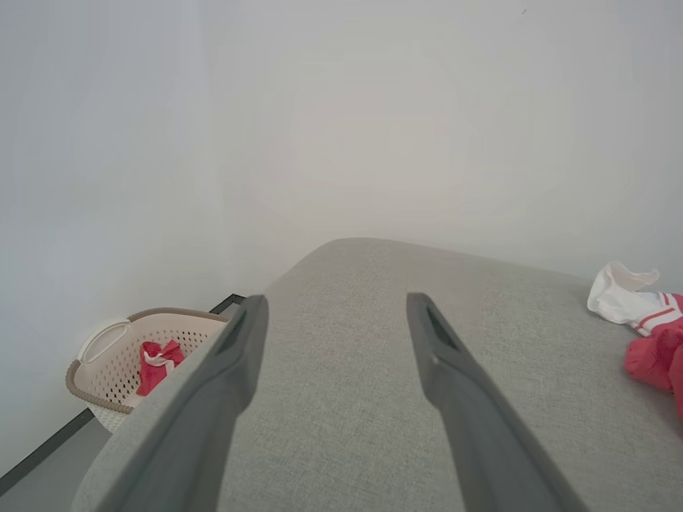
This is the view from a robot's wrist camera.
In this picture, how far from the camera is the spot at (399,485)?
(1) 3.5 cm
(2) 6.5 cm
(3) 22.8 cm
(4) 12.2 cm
(3) 22.8 cm
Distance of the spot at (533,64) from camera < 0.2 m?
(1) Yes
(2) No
(2) No
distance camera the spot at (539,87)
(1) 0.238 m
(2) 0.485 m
(2) 0.485 m
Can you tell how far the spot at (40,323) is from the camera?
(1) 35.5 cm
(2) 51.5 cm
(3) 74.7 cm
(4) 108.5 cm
(2) 51.5 cm
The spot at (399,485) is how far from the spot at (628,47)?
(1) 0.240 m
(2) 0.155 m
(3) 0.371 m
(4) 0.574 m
(4) 0.574 m
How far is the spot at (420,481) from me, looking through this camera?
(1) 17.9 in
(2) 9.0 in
(2) 9.0 in
